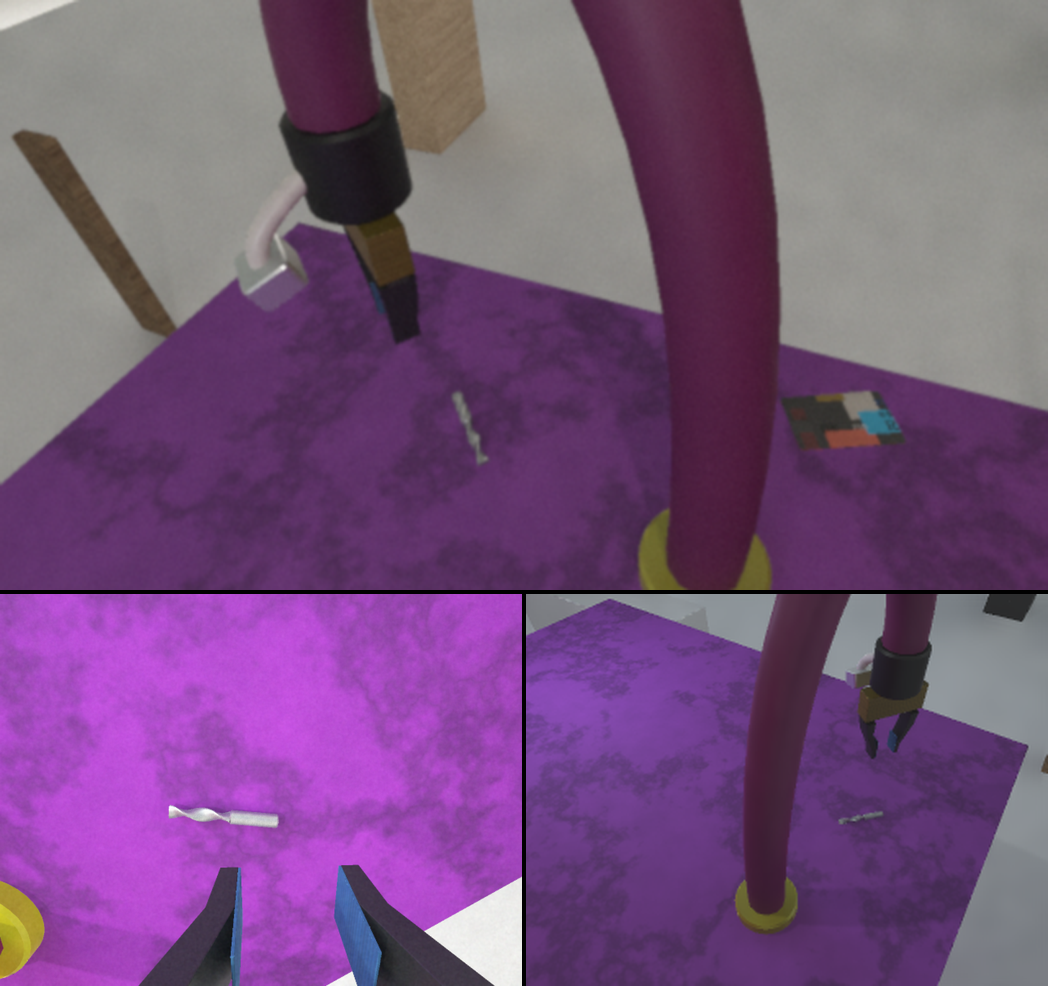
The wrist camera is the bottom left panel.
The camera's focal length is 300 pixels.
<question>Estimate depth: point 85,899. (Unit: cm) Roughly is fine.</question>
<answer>24 cm from the camera.</answer>
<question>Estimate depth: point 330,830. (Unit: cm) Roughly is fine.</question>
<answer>23 cm from the camera.</answer>
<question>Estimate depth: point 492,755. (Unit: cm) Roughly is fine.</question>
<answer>22 cm from the camera.</answer>
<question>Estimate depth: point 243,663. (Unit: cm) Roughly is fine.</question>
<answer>19 cm from the camera.</answer>
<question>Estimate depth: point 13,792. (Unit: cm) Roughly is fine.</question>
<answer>21 cm from the camera.</answer>
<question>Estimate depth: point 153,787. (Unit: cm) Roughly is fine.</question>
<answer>22 cm from the camera.</answer>
